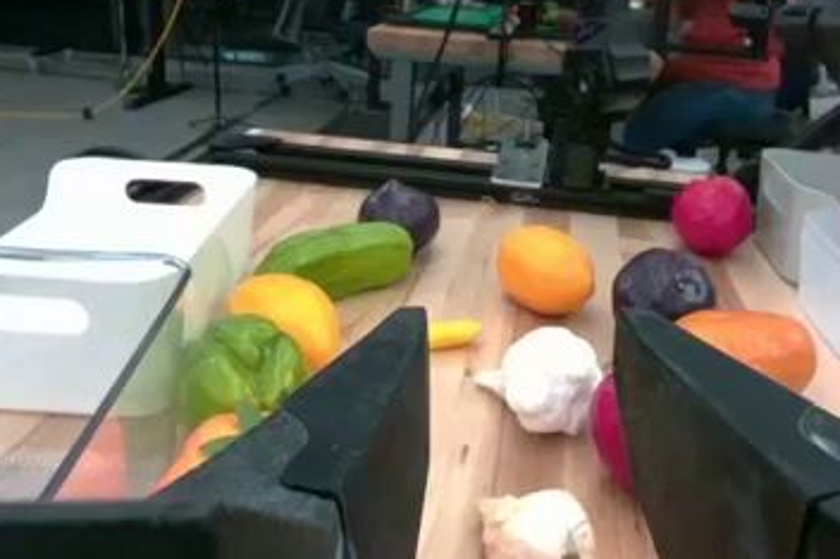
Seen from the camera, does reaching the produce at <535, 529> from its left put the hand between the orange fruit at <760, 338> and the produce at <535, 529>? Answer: no
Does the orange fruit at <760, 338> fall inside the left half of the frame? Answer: no
